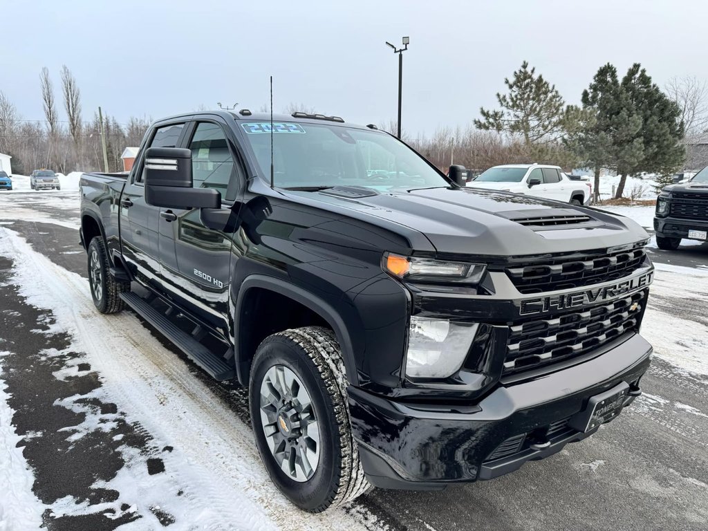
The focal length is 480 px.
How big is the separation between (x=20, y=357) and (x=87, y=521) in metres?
2.43

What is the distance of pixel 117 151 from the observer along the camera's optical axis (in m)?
74.1

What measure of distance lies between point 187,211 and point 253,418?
1375 mm

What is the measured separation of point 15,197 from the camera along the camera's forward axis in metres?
26.3

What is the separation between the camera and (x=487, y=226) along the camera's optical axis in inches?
72.4

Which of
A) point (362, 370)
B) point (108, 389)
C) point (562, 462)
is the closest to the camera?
point (362, 370)

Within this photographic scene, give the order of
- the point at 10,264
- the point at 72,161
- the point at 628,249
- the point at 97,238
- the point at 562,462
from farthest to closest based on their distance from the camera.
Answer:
the point at 72,161 > the point at 10,264 > the point at 97,238 > the point at 562,462 > the point at 628,249

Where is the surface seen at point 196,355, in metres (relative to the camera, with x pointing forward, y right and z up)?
(2.95, -0.97, -0.55)

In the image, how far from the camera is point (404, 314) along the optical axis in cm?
167

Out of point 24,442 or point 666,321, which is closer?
point 24,442

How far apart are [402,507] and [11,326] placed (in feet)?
14.2

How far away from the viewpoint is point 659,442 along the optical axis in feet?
9.30

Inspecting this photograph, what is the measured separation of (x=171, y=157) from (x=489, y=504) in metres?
2.24

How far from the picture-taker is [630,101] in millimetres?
21156

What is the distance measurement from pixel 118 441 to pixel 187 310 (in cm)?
90

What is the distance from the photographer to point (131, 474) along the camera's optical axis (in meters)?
2.43

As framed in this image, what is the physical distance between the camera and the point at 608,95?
21.1 metres

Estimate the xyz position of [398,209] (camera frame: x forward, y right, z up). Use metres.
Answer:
(2.16, 0.20, 0.25)

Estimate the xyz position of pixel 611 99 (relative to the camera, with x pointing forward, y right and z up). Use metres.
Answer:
(20.98, 11.26, 7.27)

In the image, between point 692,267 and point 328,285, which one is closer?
point 328,285

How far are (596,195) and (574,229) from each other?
23.8 metres

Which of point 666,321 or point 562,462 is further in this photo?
point 666,321

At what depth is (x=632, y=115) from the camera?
21109mm
